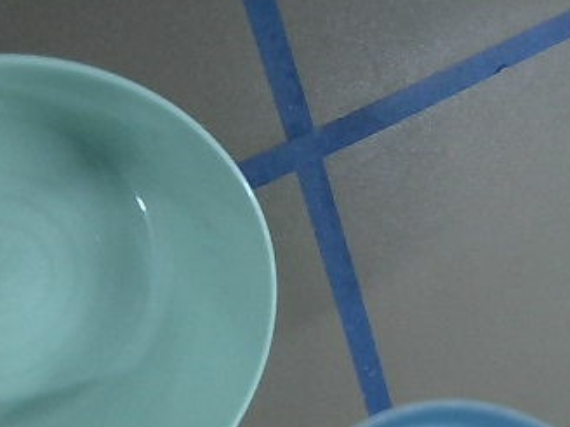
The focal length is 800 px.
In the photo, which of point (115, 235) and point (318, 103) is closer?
point (115, 235)

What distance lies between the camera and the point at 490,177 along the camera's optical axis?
0.935 ft

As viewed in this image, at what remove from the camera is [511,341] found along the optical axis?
308 mm

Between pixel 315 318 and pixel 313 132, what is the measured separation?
0.061 metres

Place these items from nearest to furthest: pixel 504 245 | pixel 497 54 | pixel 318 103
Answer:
pixel 318 103, pixel 497 54, pixel 504 245

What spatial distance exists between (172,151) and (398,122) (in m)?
0.093

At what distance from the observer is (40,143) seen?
206 millimetres

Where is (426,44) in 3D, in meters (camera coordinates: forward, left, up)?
(0.260, -0.047, 0.056)

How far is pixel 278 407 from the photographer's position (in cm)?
26.4

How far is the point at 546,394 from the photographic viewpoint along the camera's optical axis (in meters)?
0.326

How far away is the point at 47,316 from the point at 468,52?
0.514 ft

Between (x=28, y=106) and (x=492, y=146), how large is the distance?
16.0 centimetres

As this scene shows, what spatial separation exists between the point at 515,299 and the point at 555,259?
24 millimetres

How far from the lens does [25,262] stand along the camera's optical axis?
0.700 feet

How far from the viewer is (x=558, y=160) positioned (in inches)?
11.79

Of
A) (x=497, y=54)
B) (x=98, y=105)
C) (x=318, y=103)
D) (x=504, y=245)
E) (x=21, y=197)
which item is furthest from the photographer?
(x=504, y=245)

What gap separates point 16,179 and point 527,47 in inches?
6.94

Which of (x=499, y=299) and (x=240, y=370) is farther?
(x=499, y=299)

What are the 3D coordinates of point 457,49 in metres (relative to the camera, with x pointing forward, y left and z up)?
(0.266, -0.058, 0.056)

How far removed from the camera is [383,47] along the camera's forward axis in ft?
0.831

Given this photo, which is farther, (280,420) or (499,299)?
(499,299)

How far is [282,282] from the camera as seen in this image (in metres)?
0.254

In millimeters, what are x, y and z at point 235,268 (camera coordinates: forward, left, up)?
(208, 12, -14)
